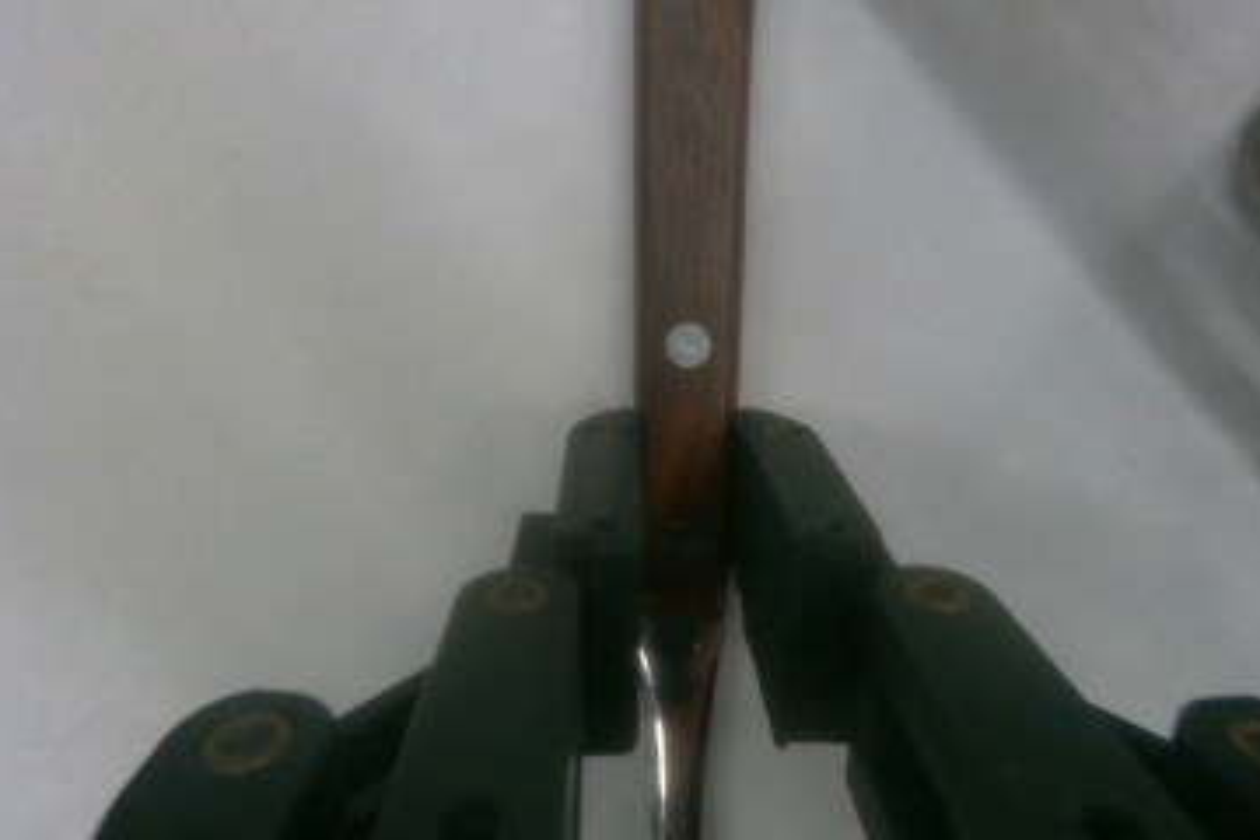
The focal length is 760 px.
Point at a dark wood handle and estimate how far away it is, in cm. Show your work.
Location: (694, 54)
Edge pixels: (638, 307), (740, 307)
Span in the image = 740 - 638 = 102 px
True span: about 1.1 cm
Distance = focal length * true span / span in the image = 760 * 1.1 / 102 = 8.2 cm
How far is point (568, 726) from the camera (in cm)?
5.2
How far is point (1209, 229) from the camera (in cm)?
10.6
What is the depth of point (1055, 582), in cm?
11.0
